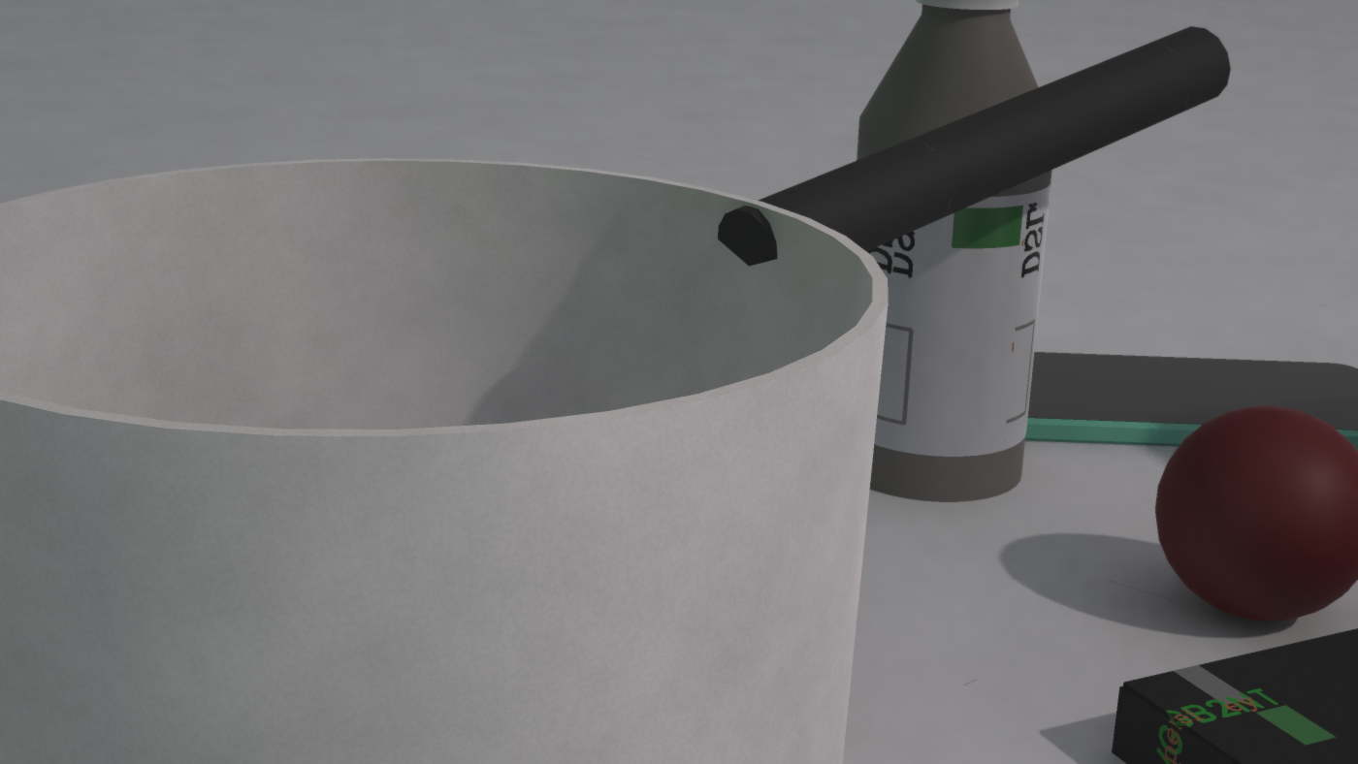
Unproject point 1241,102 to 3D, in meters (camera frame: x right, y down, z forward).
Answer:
(0.393, -0.196, 1.267)

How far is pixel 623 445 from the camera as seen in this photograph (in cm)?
28.5

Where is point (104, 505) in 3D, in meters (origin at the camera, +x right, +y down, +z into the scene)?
(-0.089, 0.019, 0.279)

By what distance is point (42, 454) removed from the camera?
281 millimetres

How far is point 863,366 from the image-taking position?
0.332m

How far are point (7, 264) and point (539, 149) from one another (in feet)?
2.131

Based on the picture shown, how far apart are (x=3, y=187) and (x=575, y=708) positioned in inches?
27.84

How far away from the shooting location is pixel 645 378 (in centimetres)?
45.8

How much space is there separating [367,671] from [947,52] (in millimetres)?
306

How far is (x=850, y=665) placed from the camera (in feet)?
1.214

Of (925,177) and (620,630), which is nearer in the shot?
(620,630)

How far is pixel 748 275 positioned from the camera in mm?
428

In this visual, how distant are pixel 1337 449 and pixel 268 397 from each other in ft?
0.896

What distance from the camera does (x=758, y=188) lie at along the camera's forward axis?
96.0cm

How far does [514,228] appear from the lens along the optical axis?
46.0 cm

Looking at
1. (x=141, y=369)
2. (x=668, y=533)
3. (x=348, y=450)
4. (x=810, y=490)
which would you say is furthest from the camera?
(x=141, y=369)

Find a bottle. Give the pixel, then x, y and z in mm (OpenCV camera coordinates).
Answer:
(956,273), at (82, -32, 532)

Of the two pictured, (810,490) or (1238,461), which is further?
(1238,461)
